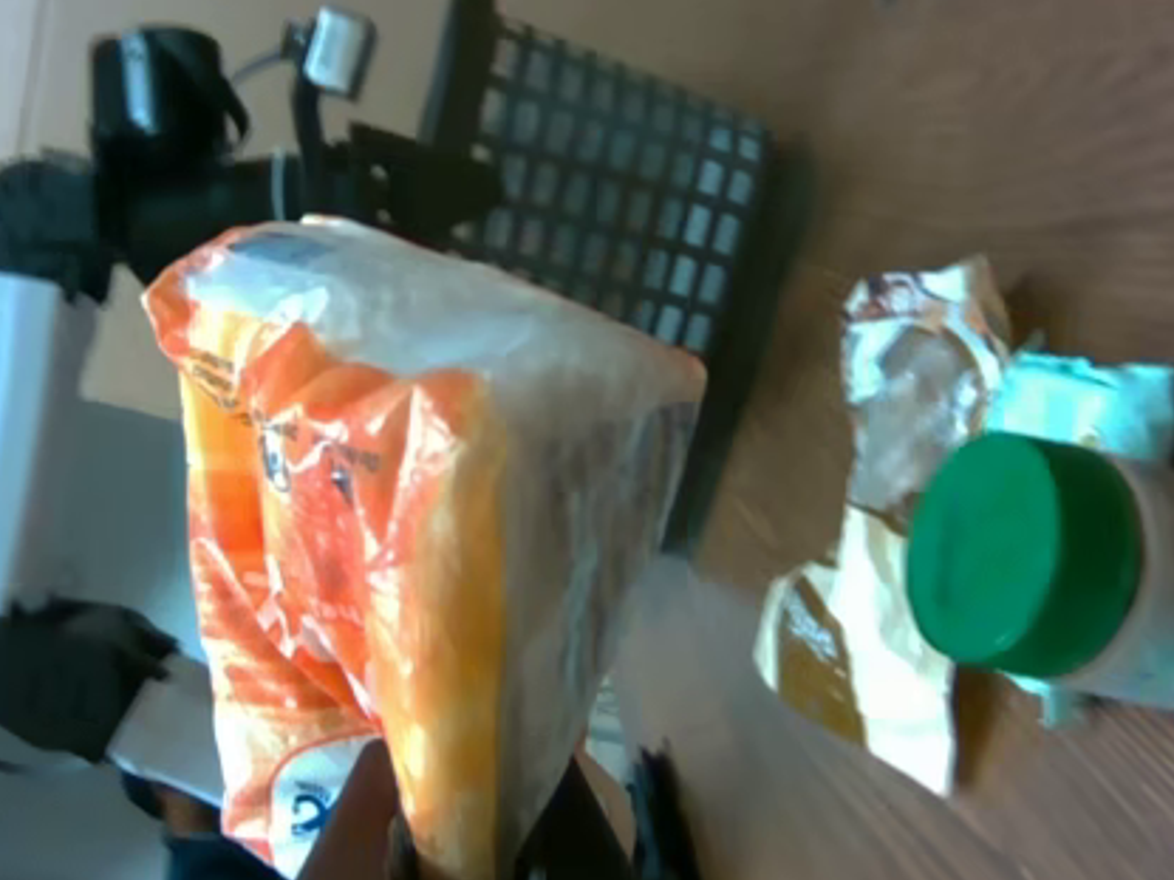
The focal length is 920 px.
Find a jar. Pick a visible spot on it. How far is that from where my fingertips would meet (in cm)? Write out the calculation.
Where the fingertips would meet: pixel (496, 792), depth ≈ 9.5 cm
Jar: pixel (1124, 581), depth ≈ 22.2 cm
Ahead = object depth − fingertip depth = 22.2 − 9.5 = 12.7 cm
Right of the fingertips ≈ 15.3 cm
Down from the fingertips ≈ -0.4 cm
Distance = √(ahead² + right² + down²) = √(12.7² + 15.3² + (-0.4)²) = 19.9 cm
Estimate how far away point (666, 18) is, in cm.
111.5
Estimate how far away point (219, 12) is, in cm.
100.5
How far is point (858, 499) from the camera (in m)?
0.382
